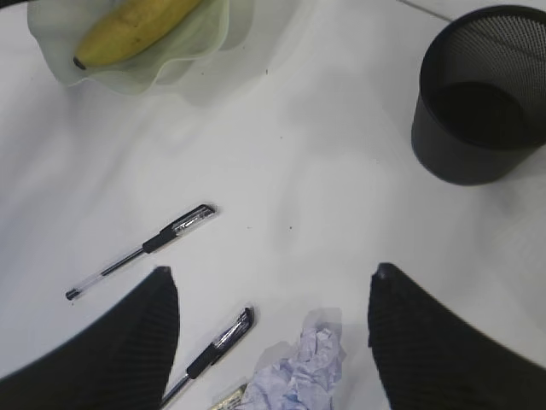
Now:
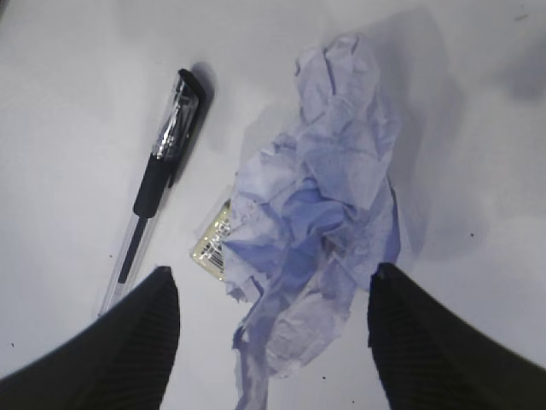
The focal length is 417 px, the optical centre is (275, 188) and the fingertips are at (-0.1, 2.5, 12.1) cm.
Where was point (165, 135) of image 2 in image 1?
[224, 336]
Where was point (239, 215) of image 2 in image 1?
[249, 396]
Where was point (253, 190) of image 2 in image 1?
[262, 385]
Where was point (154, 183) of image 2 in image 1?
[205, 357]
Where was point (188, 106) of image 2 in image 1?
[242, 326]
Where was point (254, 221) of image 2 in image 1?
[257, 402]
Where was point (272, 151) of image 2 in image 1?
[278, 368]
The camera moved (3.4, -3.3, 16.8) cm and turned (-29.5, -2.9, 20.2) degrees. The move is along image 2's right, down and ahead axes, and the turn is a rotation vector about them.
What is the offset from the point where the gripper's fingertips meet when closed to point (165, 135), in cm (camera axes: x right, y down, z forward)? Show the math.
Same point in image 1: (224, 336)
Lens distortion: small
Without the rotation = (224, 336) rotated by (29.5, 2.9, -20.2) degrees = (262, 123)
Disparity in x = 262 - 165 = 97 px
Pixels from centre = 262 - 275 = -13 px
Depth = (focal length * move right - pixels from centre * move ahead) / disparity = (417 * 3.4 - (-13) * 16.8) / 97 = (1417.8 - (-218.4)) / 97 = 1636.2 / 97 = 16.9 cm
Right of the camera = (x - centre x) * depth / focal length = (165 - 275) * 16.9 / 417 = -4.5 cm
Down from the camera = (y - centre y) * depth / focal length = (135 - 188) * 16.9 / 417 = -2.1 cm
Offset = (right, down, depth) - fingertips = (-4.5, -2.1, 16.9) - (-0.1, 2.5, 12.1) = (-4.4, -4.6, 4.8) cm
Between the fingers? no
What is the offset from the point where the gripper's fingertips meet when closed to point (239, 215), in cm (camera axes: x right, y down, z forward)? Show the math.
Same point in image 1: (249, 396)
Lens distortion: small
Without the rotation = (249, 396) rotated by (29.5, 2.9, -20.2) degrees = (302, 163)
Disparity in x = 302 - 239 = 63 px
Pixels from centre = 302 - 275 = 27 px
Depth = (focal length * move right - pixels from centre * move ahead) / disparity = (417 * 3.4 - 27 * 16.8) / 63 = (1417.8 - 453.6) / 63 = 964.2 / 63 = 15.3 cm
Right of the camera = (x - centre x) * depth / focal length = (239 - 275) * 15.3 / 417 = -1.3 cm
Down from the camera = (y - centre y) * depth / focal length = (215 - 188) * 15.3 / 417 = 1.0 cm
Offset = (right, down, depth) - fingertips = (-1.3, 1.0, 15.3) - (-0.1, 2.5, 12.1) = (-1.2, -1.5, 3.2) cm
Between the fingers? no
